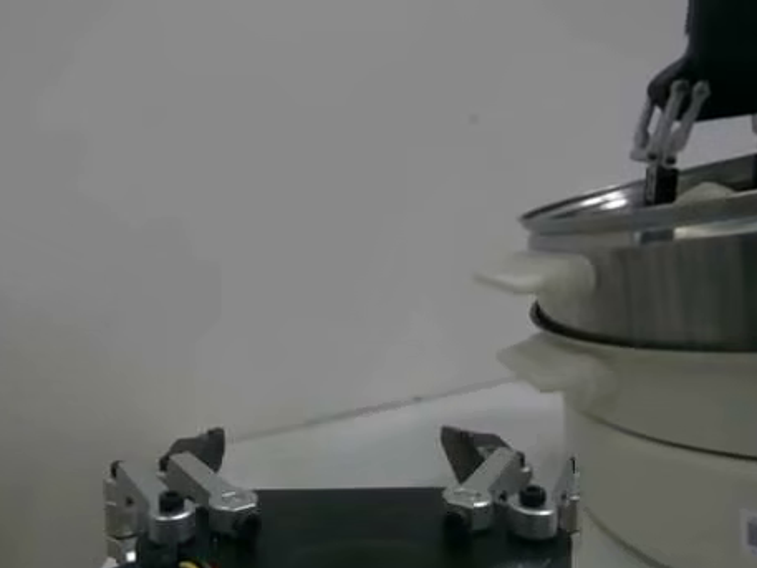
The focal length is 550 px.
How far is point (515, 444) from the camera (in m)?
0.53
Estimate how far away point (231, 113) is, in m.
0.64
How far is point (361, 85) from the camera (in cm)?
63.4
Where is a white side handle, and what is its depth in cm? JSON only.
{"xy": [539, 274], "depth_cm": 31.1}
